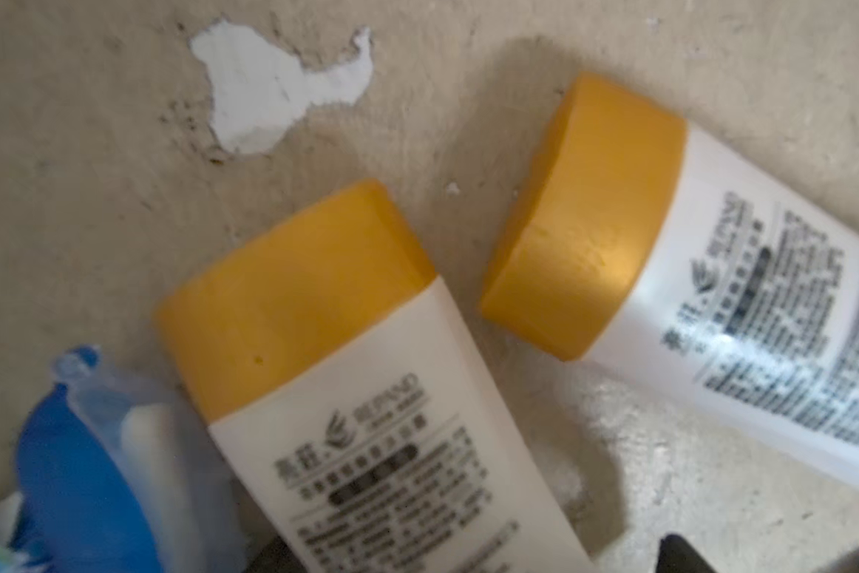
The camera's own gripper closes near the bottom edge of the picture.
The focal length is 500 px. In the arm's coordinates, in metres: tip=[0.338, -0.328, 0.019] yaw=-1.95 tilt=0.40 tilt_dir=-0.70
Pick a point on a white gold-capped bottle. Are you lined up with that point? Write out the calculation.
White gold-capped bottle: pixel (386, 414)
Where the gripper would land: (478, 566)
Error right in the image ≈ -0.016 m
Error up in the image ≈ 0.035 m
Image right, in the arm's axes = (cos(yaw), sin(yaw)) = (cos(-1.95), sin(-1.95)) = (-0.370, -0.929)
Image up, in the arm's axes = (-sin(yaw), cos(yaw)) = (0.929, -0.370)
Move = error right × image right + error up × image up = -0.016 × (-0.370, -0.929) + 0.035 × (0.929, -0.370) = (0.038, 0.002) m
Goal = tip + move = (0.338, -0.328) + (0.038, 0.002) = (0.376, -0.326) m
Length of the move = √(0.038² + 0.002²) = 0.038 m
Lined up (within 0.02 m)? 0.038 ≥ 0.02, so no
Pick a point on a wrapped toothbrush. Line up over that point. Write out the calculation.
Wrapped toothbrush: pixel (95, 460)
Where the gripper would land: (478, 566)
Error right in the image ≈ -0.061 m
Error up in the image ≈ 0.028 m
Image right, in the arm's axes = (cos(yaw), sin(yaw)) = (cos(-1.95), sin(-1.95)) = (-0.370, -0.929)
Image up, in the arm's axes = (-sin(yaw), cos(yaw)) = (0.929, -0.370)
Move = error right × image right + error up × image up = -0.061 × (-0.370, -0.929) + 0.028 × (0.929, -0.370) = (0.049, 0.046) m
Goal = tip + move = (0.338, -0.328) + (0.049, 0.046) = (0.387, -0.282) m
Length of the move = √(0.049² + 0.046²) = 0.067 m
Lined up before the move (within 0.02 m)? 0.067 ≥ 0.02, so no
